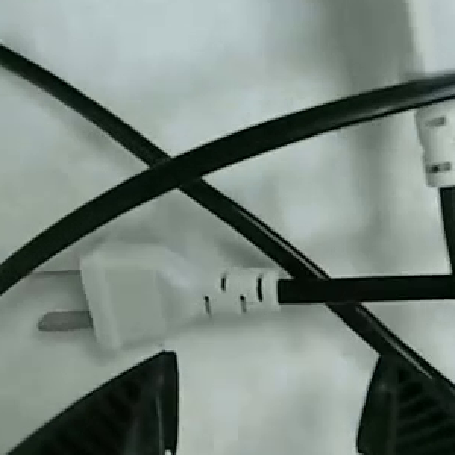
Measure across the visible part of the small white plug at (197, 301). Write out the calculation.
Physical size ≈ 4.3 cm
Endpoints: (85, 293), (278, 308)
Apparent size = sqrt((278 - 85)^2 + (308 - 293)^2) = 194 px
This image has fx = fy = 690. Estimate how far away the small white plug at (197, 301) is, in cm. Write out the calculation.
Depth = focal length * physical size / apparent size = 690 * 4.3 / 194 = 15.3 cm
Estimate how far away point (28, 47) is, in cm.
15.0
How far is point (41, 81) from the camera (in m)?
0.148
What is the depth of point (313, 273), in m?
0.139
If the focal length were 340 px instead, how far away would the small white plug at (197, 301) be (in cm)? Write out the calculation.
Depth = focal length * physical size / apparent size = 340 * 4.3 / 194 = 7.5 cm
